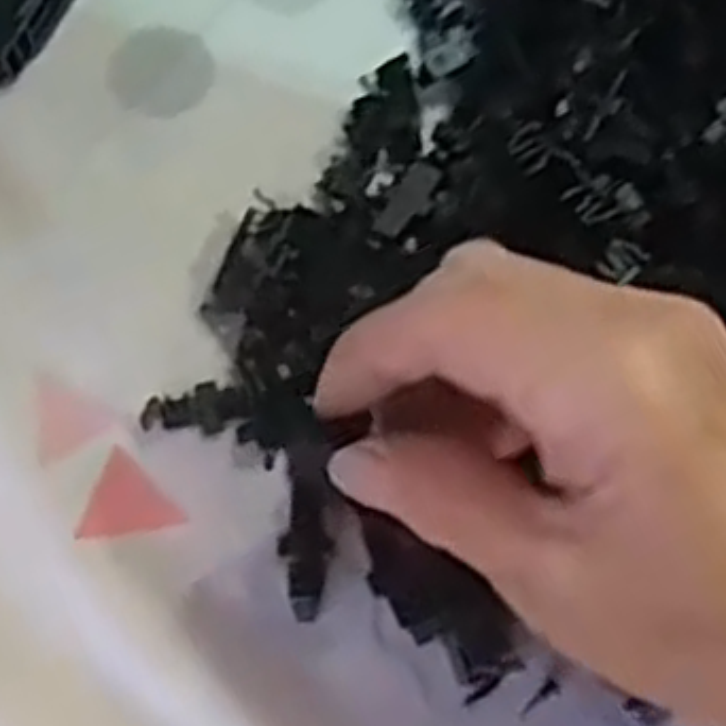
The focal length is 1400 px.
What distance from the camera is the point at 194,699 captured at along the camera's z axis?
35.0cm

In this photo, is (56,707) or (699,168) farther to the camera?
(699,168)

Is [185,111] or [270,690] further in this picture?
[185,111]

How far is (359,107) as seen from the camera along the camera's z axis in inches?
16.10

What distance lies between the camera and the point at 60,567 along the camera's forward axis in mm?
358

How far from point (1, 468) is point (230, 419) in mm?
62

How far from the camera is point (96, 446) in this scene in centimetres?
37.2

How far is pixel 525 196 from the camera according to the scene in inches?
14.69

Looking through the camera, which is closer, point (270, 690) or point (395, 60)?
point (270, 690)

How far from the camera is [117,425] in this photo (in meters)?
0.375

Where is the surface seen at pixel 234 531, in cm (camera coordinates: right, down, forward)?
(-3.4, 4.4, 36.7)

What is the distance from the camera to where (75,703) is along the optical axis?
0.345 meters

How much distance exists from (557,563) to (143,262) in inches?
6.43

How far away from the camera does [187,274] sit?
39.0 cm

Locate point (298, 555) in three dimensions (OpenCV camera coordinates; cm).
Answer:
(-1.7, 4.9, 36.4)

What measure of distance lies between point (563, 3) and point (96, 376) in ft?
0.559

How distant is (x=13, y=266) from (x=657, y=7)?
0.197 meters

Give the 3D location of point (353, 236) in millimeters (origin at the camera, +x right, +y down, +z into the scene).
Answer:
(-3, -34, 381)

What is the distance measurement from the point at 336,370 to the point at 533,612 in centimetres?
6.7

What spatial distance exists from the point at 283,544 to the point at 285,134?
4.77 inches

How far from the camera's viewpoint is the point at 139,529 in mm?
365
